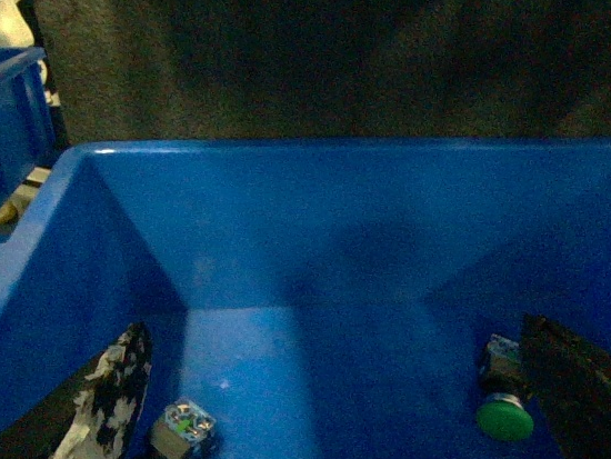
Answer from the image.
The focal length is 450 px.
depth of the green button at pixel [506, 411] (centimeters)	31
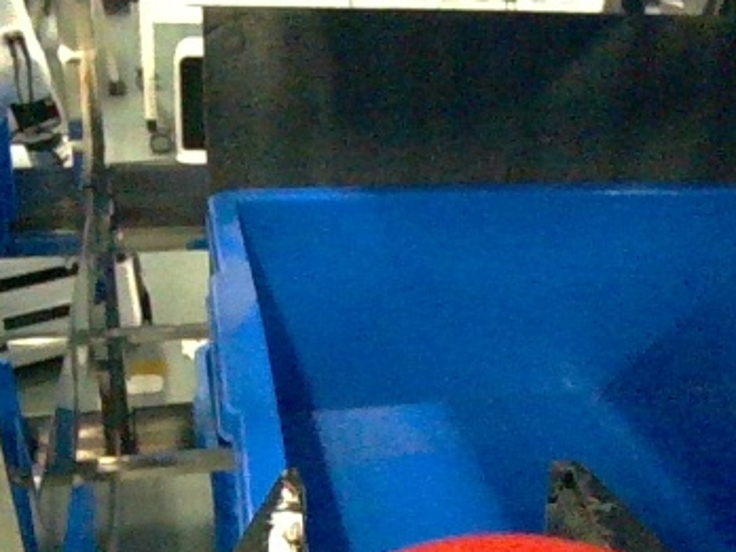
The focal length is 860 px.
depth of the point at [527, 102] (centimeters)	56
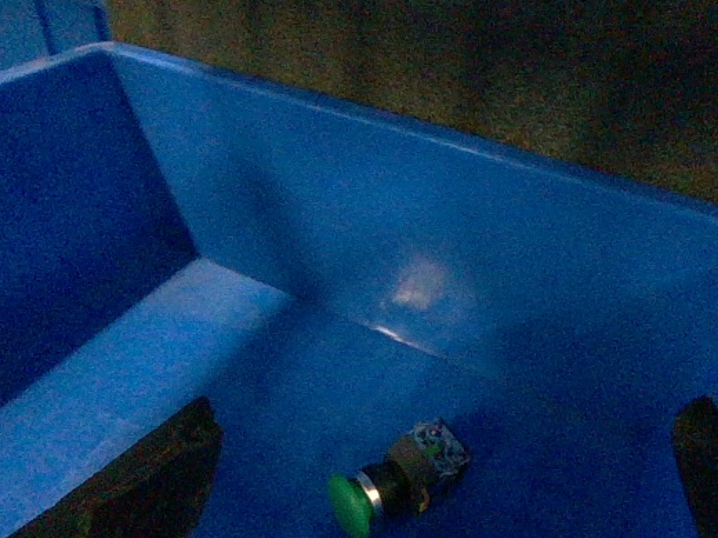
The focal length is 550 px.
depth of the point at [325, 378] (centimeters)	38
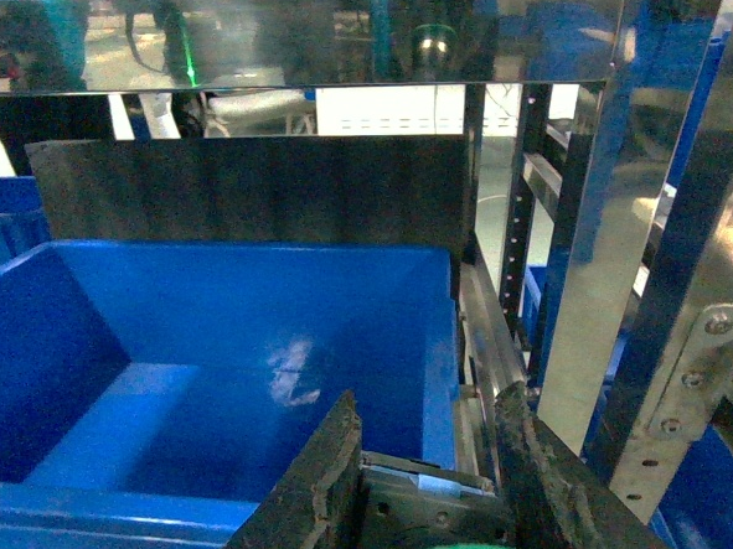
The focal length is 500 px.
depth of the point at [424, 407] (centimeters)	31
